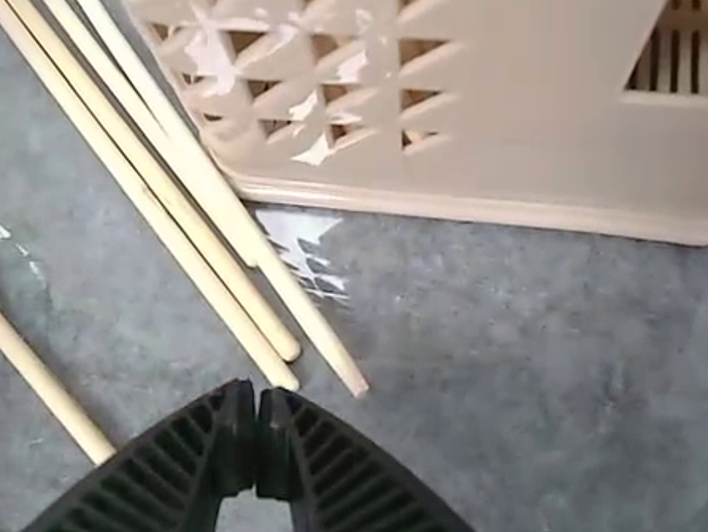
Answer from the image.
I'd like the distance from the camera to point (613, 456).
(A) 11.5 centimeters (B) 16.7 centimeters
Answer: B
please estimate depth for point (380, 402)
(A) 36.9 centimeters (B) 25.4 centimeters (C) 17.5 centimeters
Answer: C
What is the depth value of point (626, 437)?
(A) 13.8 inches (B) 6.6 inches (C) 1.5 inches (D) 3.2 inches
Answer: B
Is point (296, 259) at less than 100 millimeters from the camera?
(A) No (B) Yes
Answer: A
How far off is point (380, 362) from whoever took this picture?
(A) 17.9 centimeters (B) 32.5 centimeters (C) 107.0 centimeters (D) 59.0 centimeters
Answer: A
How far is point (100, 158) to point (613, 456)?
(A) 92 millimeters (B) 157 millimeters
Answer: B
